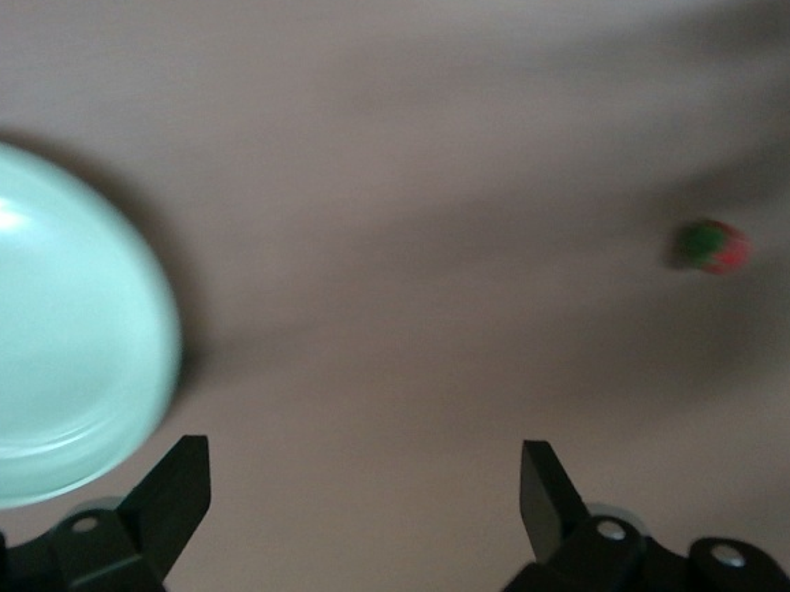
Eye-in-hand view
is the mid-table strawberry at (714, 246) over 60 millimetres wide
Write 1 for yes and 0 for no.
0
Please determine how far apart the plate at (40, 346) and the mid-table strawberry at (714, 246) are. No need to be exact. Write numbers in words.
three hundred eighty-nine millimetres
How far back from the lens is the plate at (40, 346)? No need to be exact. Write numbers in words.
two hundred eighty-three millimetres
